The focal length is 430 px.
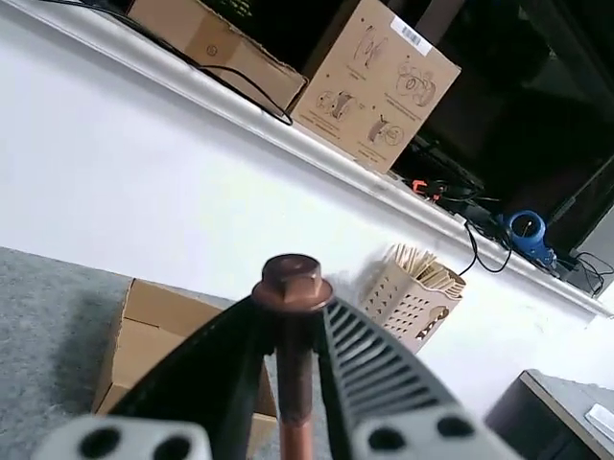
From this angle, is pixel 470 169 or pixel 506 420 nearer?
pixel 470 169

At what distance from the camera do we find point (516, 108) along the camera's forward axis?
3.055ft

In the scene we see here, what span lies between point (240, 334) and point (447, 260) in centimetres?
70.6

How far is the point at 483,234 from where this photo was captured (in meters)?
0.746

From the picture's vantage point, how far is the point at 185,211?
52.5cm

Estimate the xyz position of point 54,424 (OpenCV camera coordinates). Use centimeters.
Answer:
(-19.1, 14.8, 32.8)

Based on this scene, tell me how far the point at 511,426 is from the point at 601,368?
1.107 ft

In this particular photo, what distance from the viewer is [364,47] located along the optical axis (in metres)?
0.566

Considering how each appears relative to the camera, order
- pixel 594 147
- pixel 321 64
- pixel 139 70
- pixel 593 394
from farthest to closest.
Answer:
pixel 593 394 > pixel 594 147 > pixel 321 64 > pixel 139 70

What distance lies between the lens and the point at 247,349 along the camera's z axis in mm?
103

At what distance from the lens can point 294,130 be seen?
0.530 meters

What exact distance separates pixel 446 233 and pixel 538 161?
454 mm

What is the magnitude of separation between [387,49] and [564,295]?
687 millimetres

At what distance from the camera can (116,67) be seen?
16.77 inches

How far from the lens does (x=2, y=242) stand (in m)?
0.456

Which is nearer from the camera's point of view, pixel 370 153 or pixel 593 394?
pixel 370 153

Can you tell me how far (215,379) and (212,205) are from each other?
45.9 cm

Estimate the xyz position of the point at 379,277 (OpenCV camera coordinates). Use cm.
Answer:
(12.1, 8.0, 71.8)

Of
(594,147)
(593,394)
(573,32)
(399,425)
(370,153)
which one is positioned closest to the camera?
(399,425)

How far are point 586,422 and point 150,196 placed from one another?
3.452 feet

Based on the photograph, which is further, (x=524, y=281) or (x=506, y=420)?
(x=506, y=420)

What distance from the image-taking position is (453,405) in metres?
0.083

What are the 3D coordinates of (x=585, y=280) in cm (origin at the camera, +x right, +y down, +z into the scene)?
(66.8, 12.3, 104.1)
